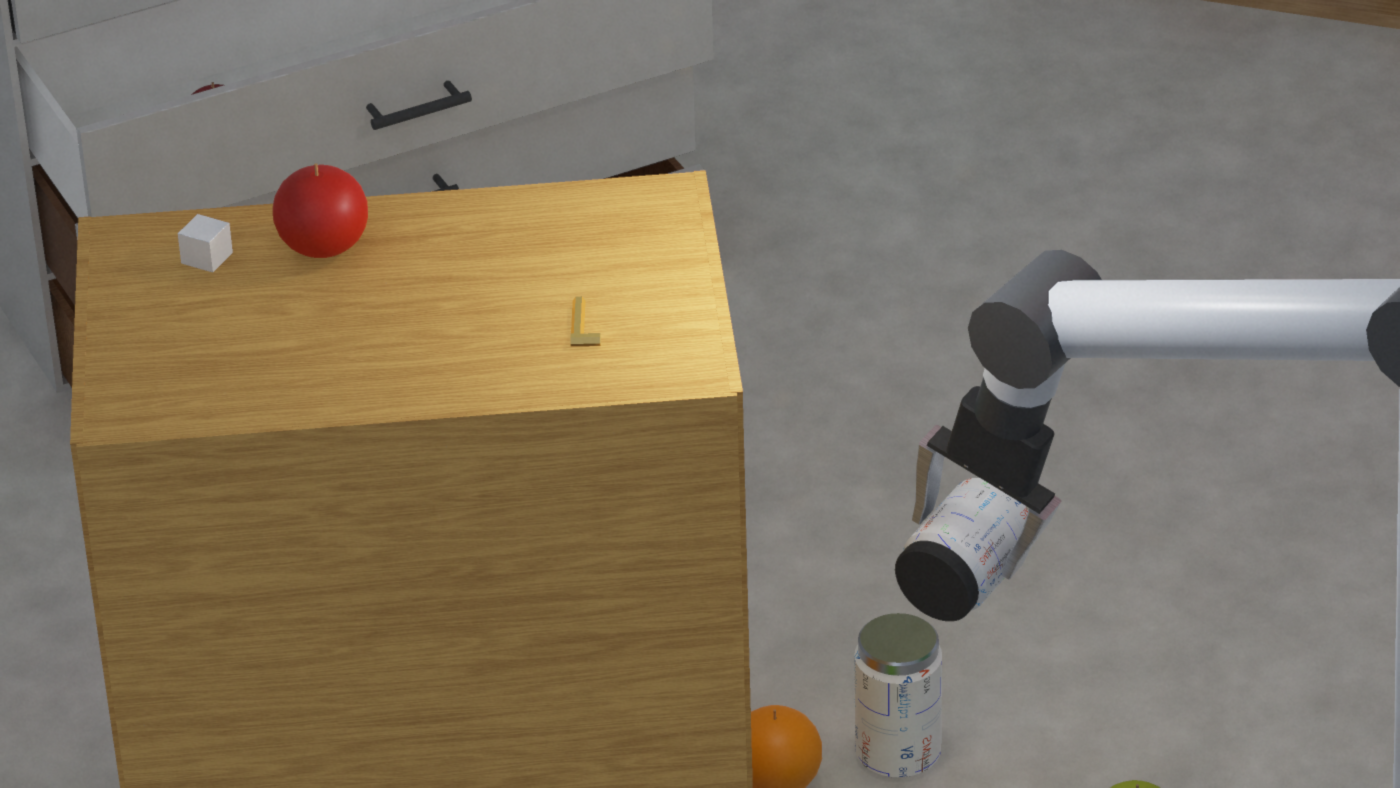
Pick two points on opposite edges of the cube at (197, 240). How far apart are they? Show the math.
Actual size ≈ 4.5 cm
Edges: (178, 235), (232, 251)
Size in pixels = √((232 - 178)² + (251 - 235)²) = 56 px
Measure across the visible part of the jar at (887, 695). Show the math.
Actual size ≈ 7.6 cm
Edges: (855, 695), (941, 695)
Size in pixels = 941 - 855 = 86 px
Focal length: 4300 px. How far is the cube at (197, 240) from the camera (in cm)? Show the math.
Depth = focal length × actual size / size in pixels = 4300 × 4.5 / 56 = 345.5 cm
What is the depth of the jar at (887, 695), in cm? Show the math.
Depth = focal length × actual size / size in pixels = 4300 × 7.6 / 86 = 380.0 cm
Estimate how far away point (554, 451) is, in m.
3.239
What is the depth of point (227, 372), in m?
3.263
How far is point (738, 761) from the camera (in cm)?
344.6
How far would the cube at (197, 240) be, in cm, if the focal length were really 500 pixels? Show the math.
Depth = focal length × actual size / size in pixels = 500 × 4.5 / 56 = 40.2 cm
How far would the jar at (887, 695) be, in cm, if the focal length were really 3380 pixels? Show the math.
Depth = focal length × actual size / size in pixels = 3380 × 7.6 / 86 = 298.7 cm
